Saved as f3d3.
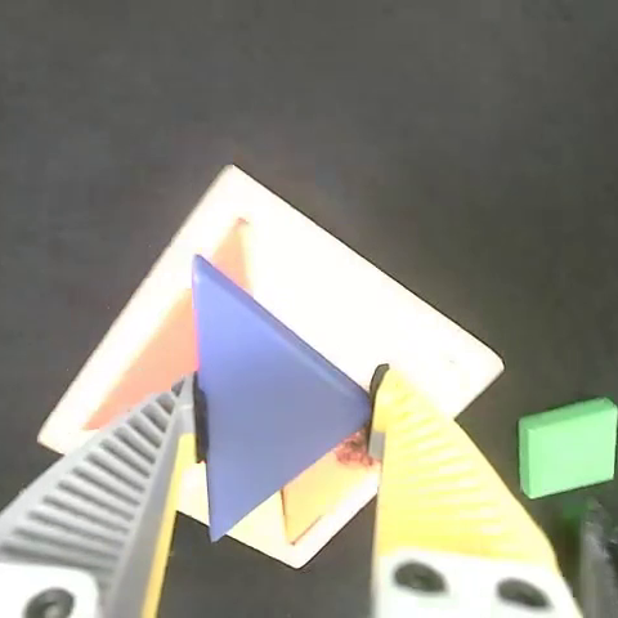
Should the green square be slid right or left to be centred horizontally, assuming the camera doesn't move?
left
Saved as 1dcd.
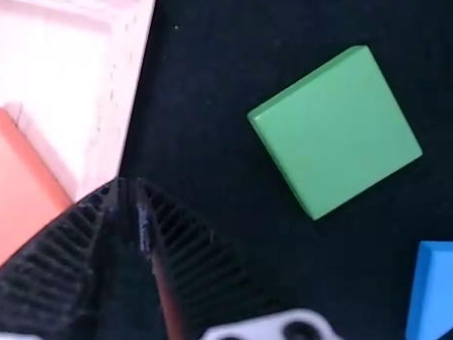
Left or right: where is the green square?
right
